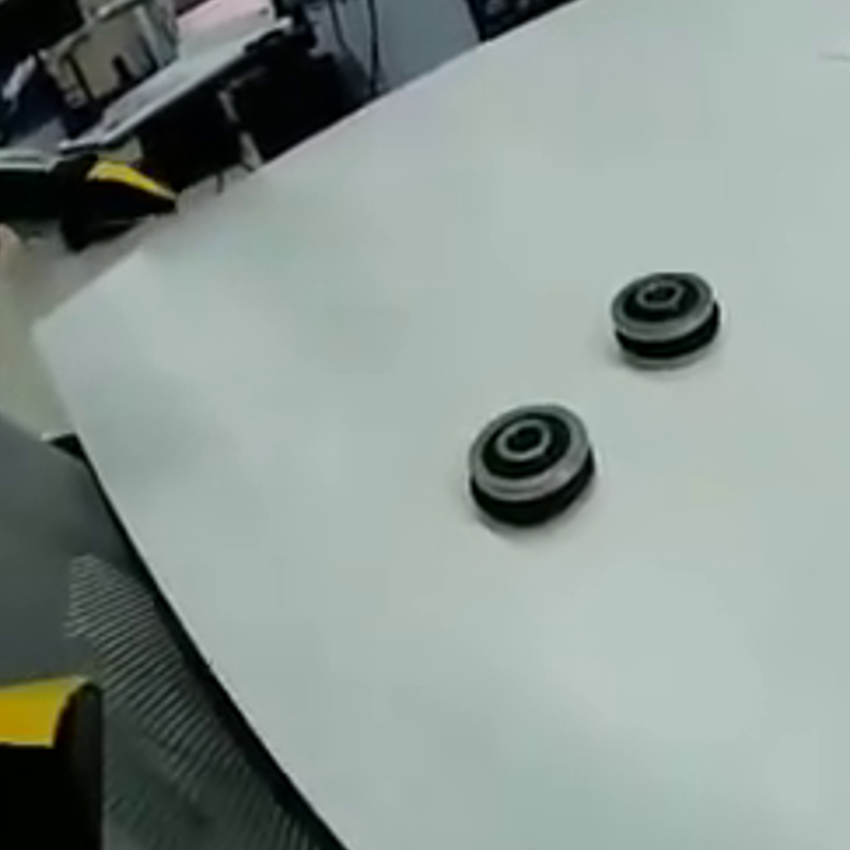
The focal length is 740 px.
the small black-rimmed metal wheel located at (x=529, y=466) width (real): 4 cm.
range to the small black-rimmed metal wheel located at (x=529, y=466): 24 cm.
